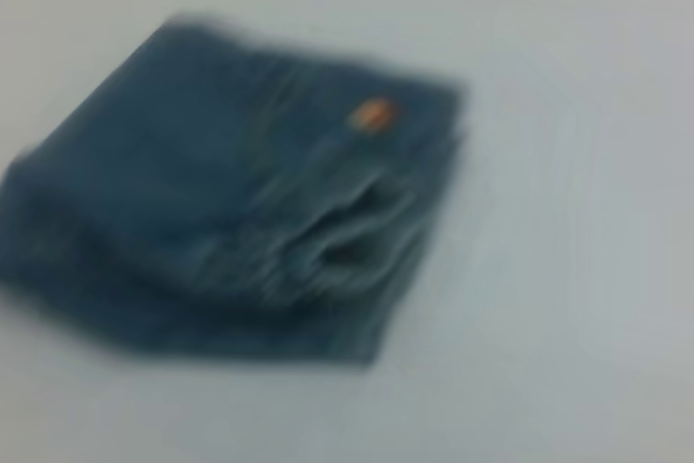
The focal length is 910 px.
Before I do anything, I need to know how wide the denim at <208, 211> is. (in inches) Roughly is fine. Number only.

10

